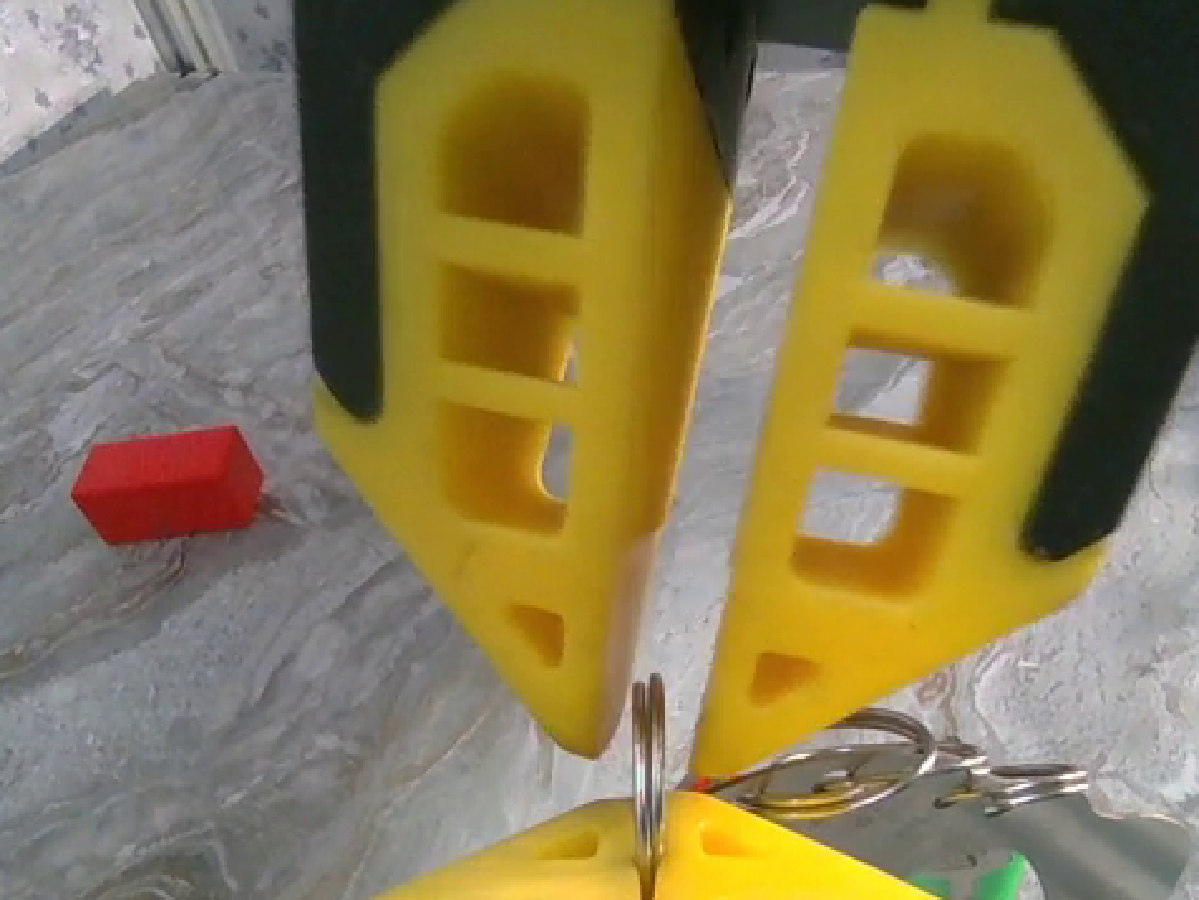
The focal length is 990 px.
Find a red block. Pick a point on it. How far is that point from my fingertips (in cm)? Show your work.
Where the fingertips would meet: at (640, 855), depth ≈ 9.3 cm
Red block: at (170, 485), depth ≈ 36.8 cm
Forward = object depth − fingertip depth = 36.8 − 9.3 = 27.5 cm
Right of the fingertips ≈ -17.2 cm
Down from the fingertips ≈ -3.4 cm
Straight-line distance = √(forward² + right² + down²) = √(27.5² + (-17.2)² + (-3.4)²) = 32.6 cm
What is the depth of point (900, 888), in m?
0.072
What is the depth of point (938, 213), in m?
0.070
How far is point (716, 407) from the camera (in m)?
0.398
